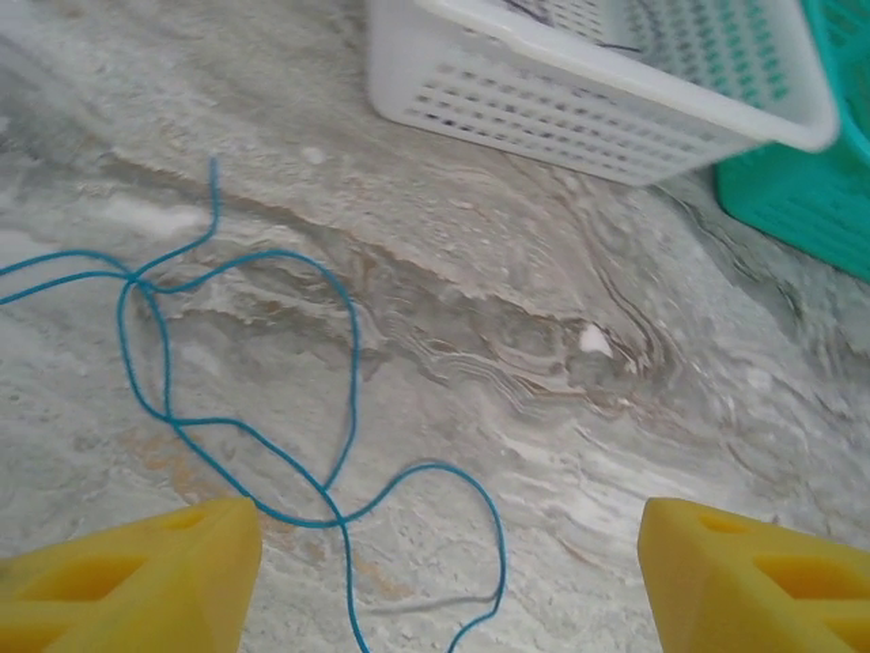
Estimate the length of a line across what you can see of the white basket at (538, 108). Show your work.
Physical size ≈ 24.4 cm
Edges: (369, 92), (829, 92)
Apparent size = 829 − 369 = 460 px
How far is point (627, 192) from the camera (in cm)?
35.3
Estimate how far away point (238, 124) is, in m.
0.25
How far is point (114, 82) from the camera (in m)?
0.23
